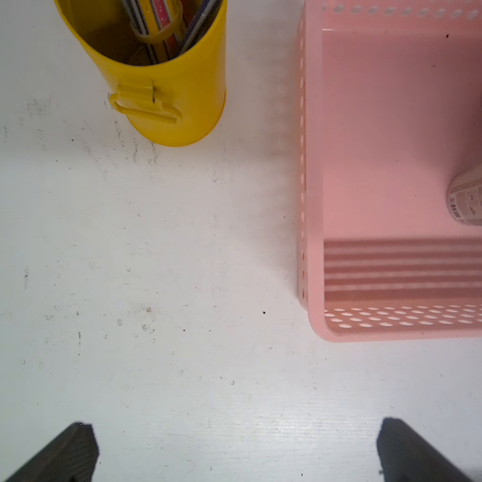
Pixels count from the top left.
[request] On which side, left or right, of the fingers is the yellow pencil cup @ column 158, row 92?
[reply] Confirmed: left.
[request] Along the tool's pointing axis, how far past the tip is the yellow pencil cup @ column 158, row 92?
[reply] Approx. 0.131 m.
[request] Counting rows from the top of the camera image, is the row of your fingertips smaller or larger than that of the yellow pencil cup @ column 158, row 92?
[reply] The row number is larger for the fingertips.
